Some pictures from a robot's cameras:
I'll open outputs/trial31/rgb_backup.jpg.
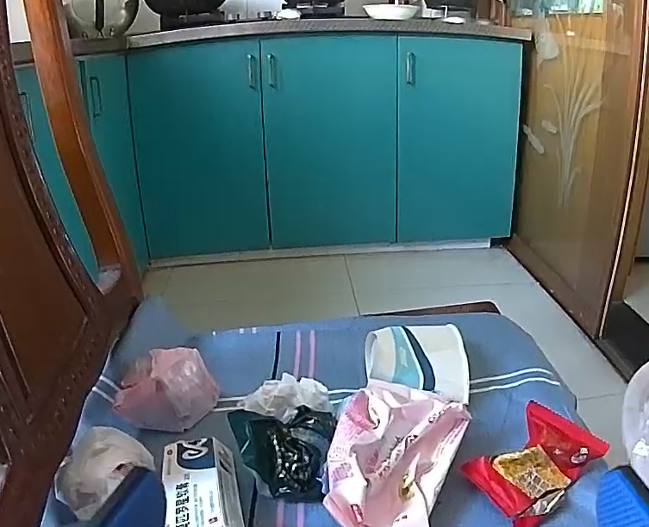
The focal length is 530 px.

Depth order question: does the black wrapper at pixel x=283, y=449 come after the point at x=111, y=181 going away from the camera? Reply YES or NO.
NO.
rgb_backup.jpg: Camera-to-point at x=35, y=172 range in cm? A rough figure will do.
37 centimeters.
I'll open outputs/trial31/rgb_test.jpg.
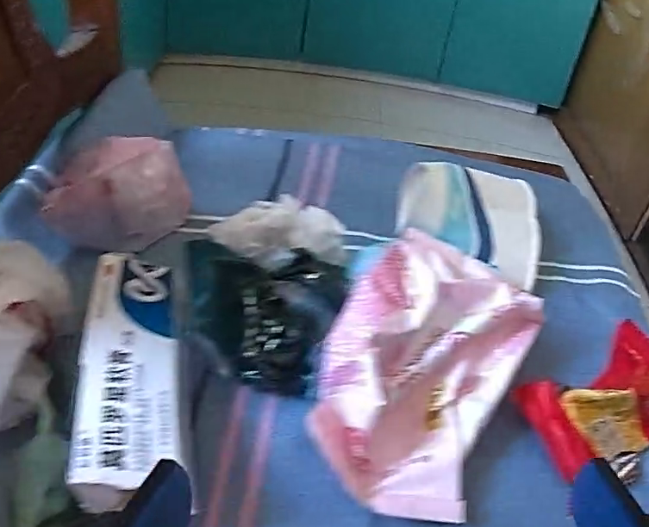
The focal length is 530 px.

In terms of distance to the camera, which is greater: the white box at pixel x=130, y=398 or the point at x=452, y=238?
The point at x=452, y=238.
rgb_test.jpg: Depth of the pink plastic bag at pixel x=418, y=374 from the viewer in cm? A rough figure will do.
22 centimeters.
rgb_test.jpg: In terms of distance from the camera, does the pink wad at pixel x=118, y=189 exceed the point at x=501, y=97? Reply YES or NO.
NO.
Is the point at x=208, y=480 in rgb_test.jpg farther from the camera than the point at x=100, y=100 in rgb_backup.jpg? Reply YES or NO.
NO.
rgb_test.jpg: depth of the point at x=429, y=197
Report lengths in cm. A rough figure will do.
31 centimeters.
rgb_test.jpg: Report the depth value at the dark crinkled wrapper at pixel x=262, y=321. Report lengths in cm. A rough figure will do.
23 centimeters.
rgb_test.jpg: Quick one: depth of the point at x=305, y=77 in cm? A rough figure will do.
158 centimeters.
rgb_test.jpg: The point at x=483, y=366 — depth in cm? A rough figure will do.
23 centimeters.
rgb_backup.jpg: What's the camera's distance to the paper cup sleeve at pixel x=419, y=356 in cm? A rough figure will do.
45 centimeters.
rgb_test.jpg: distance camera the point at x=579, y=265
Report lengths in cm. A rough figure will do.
33 centimeters.
